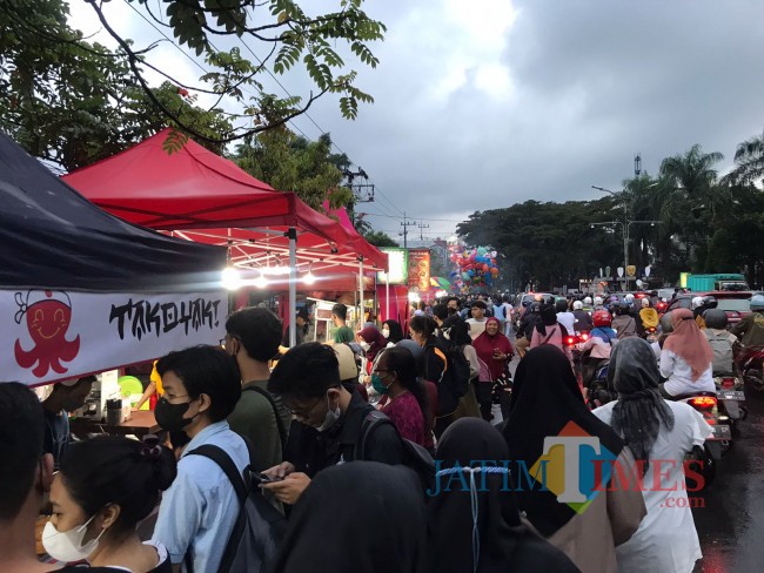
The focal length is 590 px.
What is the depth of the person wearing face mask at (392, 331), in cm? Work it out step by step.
Endpoints: (392, 319), (392, 345)
Physical size ≈ 34.3 cm
Apparent size = 345 − 319 = 26 px
Depth = focal length × physical size / apparent size = 590 × 34.3 / 26 = 778.3 cm
